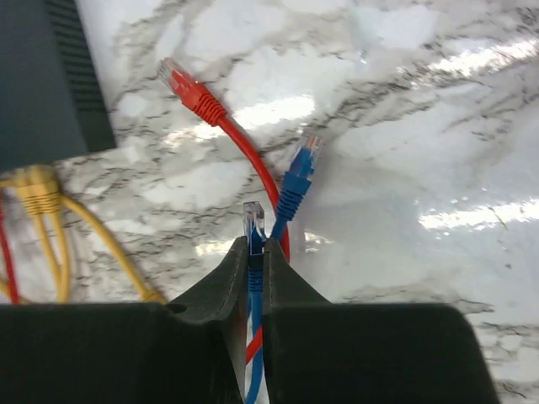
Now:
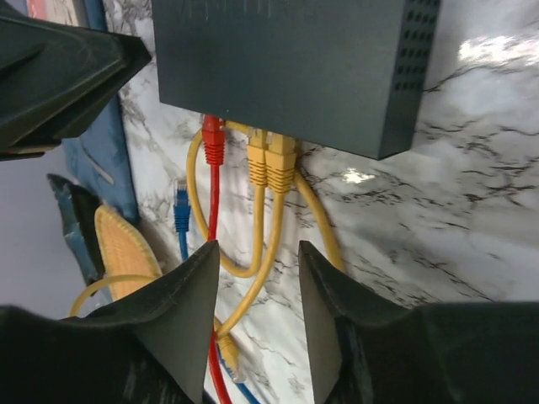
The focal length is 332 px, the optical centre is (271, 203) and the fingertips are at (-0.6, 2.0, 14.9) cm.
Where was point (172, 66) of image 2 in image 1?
out of view
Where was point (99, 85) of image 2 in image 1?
out of view
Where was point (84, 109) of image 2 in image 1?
out of view
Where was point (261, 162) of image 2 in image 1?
[29, 196]
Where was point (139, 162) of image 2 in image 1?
out of view
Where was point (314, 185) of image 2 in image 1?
[79, 200]
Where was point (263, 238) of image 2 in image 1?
[57, 261]
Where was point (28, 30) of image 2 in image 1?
out of view
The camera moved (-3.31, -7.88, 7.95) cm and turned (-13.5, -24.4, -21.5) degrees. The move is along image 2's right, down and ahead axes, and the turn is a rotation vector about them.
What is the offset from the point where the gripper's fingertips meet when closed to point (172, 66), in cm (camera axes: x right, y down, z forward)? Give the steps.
Same point in image 1: out of view, so can't triangulate
Depth by eye ~ 19.2 cm
Right of the camera = (x - centre x) * depth / focal length = (172 - 271) * 19.2 / 332 = -5.7 cm
Down from the camera = (y - centre y) * depth / focal length = (66 - 203) * 19.2 / 332 = -7.9 cm
From the fingertips = (right, down, depth) - fingertips = (-5.7, -7.9, 19.2) - (-0.6, 2.0, 14.9) = (-5.1, -9.9, 4.3) cm
Is that point where the fingertips would close? no
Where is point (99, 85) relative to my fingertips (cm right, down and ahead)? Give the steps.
Same point in image 1: out of view, so can't triangulate
Depth by eye ~ 16.7 cm
Right of the camera ~ -8.8 cm
Down from the camera ~ -6.0 cm
From the fingertips = (right, down, depth) - fingertips = (-8.8, -6.0, 16.7) - (-0.6, 2.0, 14.9) = (-8.2, -8.0, 1.8) cm
Is that point where the fingertips would close? no
